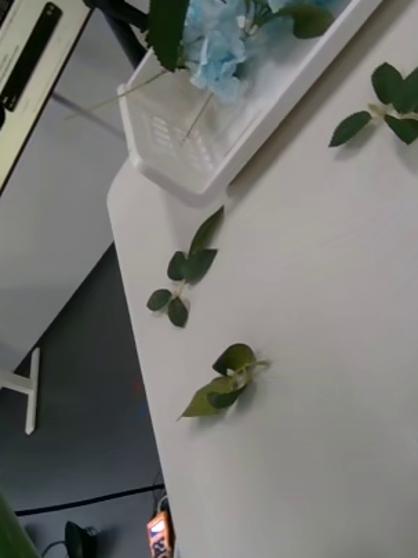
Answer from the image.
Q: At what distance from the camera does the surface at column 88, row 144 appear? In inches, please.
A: I'd say 102.1 inches.
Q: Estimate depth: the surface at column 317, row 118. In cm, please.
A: I'd estimate 59.1 centimeters.
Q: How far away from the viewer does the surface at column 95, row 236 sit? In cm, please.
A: Its depth is about 295.3 centimeters.
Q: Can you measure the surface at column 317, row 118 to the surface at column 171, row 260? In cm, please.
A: It comes to 25.4 centimeters.
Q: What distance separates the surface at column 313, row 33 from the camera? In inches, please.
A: Roughly 25.0 inches from the viewpoint.
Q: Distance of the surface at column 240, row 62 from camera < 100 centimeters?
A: yes
